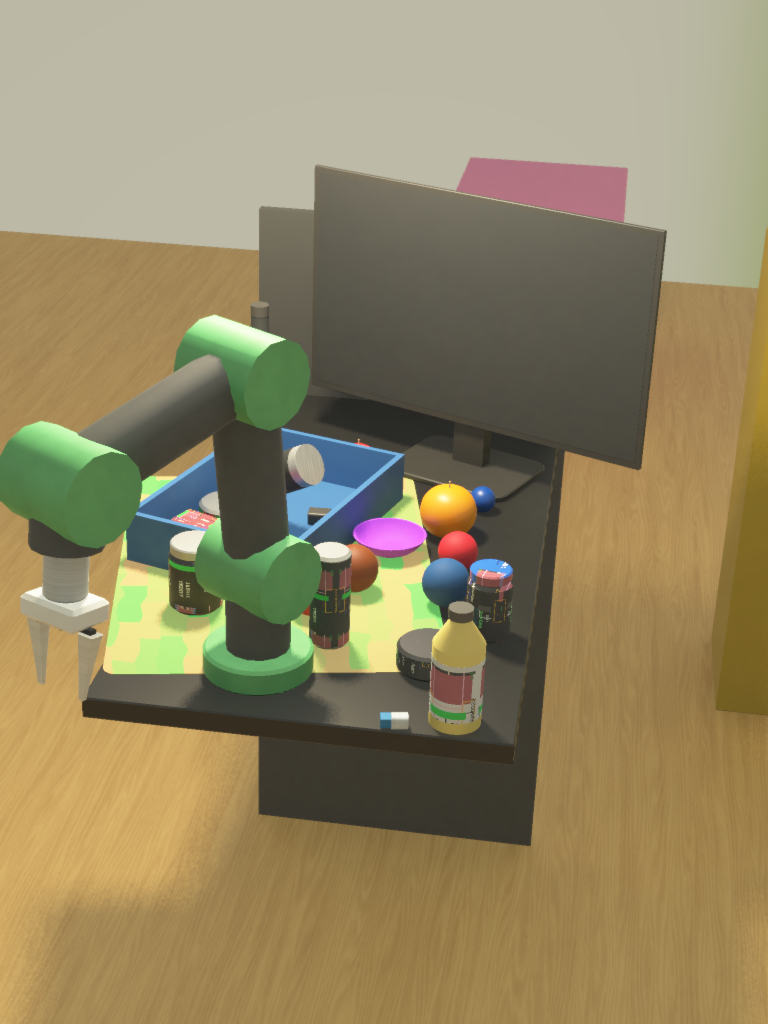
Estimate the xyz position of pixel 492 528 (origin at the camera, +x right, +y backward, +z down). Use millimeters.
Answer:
(163, -2516, 25)

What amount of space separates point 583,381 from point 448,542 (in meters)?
0.360

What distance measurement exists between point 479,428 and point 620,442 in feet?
0.806

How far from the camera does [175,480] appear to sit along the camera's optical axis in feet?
8.052

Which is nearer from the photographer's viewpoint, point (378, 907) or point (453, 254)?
point (453, 254)

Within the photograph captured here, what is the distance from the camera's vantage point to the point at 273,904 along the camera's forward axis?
313.7 cm

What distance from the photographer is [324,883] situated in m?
3.198

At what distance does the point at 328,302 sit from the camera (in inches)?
107.47

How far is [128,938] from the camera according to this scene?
303.7 cm

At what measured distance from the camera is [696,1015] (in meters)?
2.904

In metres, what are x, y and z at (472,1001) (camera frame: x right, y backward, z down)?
(0.155, -2.917, 0.855)

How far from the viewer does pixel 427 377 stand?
8.782 ft

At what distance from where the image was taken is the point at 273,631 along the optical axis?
206.3cm

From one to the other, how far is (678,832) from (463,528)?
4.007ft

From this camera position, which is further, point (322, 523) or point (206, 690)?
point (322, 523)

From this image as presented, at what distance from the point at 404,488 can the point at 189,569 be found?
1.736ft

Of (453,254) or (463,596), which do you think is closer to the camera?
(463,596)

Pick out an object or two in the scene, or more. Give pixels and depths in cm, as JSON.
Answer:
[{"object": "plug", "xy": [394, 720], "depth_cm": 199.9}, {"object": "bottle", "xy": [457, 673], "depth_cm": 196.5}]
